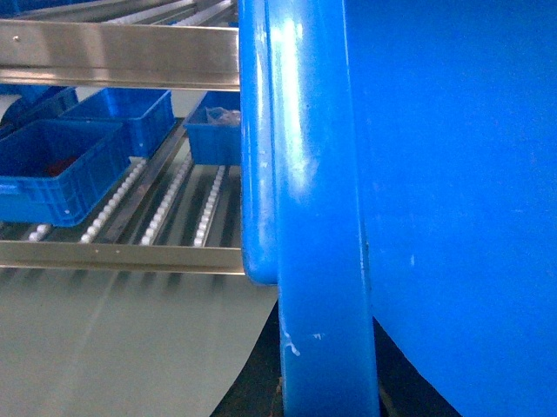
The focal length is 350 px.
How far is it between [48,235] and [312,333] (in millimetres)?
1196

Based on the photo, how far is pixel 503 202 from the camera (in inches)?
9.04

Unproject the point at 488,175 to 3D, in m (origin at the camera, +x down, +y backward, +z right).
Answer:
(-0.027, -0.232, 0.134)

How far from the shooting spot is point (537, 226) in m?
0.23

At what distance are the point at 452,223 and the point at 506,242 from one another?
3.8 cm

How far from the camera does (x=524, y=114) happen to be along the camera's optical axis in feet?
0.79

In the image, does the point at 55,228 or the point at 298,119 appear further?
the point at 55,228

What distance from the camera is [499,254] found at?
21.9 cm

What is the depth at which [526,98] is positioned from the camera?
0.791 ft

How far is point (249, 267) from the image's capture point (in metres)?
0.07

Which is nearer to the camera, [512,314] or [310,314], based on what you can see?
[310,314]

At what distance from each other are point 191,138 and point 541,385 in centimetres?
135.2

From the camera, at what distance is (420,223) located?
0.22 meters

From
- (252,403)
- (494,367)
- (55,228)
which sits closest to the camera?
(252,403)

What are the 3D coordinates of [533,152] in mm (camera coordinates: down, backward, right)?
(-44, -241, 169)

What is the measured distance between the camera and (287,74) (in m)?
0.07

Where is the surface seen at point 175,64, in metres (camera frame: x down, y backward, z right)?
(-0.321, -0.738, -0.236)

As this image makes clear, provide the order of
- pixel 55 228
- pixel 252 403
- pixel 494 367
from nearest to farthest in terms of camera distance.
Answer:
pixel 252 403 < pixel 494 367 < pixel 55 228

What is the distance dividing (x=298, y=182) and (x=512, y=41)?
0.866ft

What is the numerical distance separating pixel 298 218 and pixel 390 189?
17.9cm

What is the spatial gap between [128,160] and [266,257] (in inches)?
51.87

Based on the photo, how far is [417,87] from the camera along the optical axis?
23.7 centimetres

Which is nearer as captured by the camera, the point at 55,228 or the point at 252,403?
the point at 252,403
